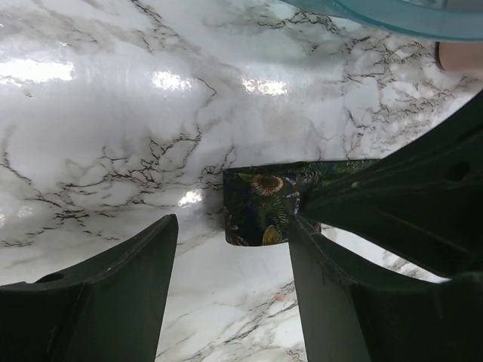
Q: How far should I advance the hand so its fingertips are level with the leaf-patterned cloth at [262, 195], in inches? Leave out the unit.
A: 0.8
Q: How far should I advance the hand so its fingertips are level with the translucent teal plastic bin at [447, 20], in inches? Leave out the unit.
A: 2.6
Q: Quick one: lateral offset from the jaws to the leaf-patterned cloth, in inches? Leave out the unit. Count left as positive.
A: -0.7
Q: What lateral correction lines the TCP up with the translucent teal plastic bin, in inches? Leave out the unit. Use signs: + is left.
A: -4.0
